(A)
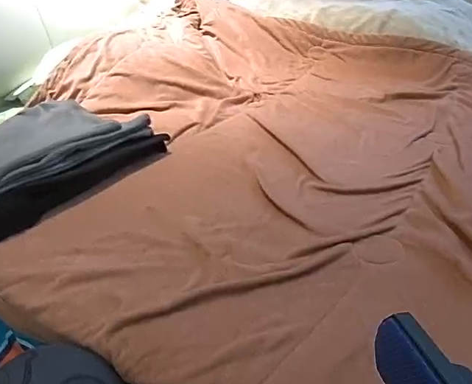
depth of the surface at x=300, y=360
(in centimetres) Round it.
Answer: approximately 36 cm
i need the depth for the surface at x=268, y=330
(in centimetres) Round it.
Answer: approximately 39 cm
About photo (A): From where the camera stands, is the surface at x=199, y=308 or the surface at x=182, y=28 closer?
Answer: the surface at x=199, y=308
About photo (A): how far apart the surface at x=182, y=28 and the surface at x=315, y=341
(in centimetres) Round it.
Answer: approximately 97 cm
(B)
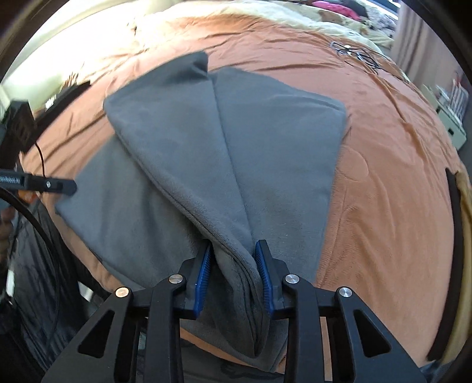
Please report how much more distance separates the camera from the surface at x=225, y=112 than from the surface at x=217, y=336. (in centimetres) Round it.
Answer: approximately 10 cm
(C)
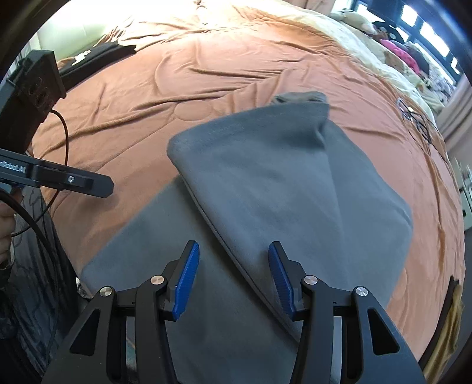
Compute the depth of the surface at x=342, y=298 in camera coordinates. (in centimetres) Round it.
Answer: approximately 7 cm
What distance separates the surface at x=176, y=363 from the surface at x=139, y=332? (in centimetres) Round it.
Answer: approximately 10 cm
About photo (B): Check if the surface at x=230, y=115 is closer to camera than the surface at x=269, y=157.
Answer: no
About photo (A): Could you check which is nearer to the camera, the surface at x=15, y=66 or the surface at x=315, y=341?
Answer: the surface at x=315, y=341
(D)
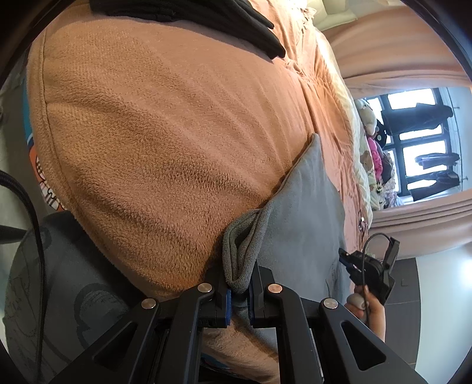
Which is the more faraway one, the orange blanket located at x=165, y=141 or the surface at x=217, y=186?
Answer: the surface at x=217, y=186
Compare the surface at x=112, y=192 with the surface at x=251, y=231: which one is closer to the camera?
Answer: the surface at x=112, y=192
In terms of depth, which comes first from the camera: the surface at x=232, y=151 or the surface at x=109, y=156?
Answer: the surface at x=109, y=156
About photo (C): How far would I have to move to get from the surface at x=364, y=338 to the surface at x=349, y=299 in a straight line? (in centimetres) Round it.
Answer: approximately 3 cm
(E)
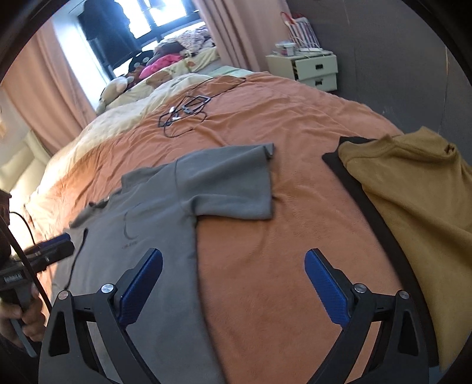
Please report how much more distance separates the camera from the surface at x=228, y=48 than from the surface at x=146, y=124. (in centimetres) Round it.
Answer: approximately 36 cm
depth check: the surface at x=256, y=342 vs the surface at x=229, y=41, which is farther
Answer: the surface at x=229, y=41
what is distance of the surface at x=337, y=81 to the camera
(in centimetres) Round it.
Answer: approximately 118 cm
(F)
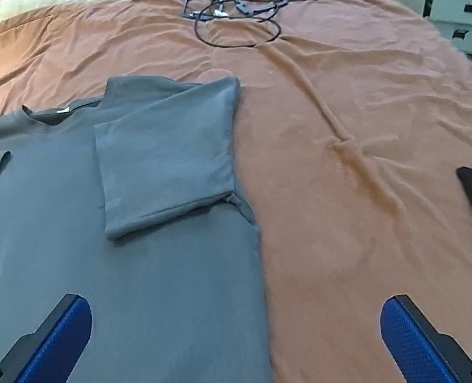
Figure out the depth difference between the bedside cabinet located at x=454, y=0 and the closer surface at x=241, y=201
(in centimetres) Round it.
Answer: approximately 67 cm
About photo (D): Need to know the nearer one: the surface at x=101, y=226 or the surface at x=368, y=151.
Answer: the surface at x=101, y=226
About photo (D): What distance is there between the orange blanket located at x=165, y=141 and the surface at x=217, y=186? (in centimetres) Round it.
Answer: approximately 4 cm
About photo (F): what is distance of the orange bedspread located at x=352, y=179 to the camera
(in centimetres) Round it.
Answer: approximately 38 cm
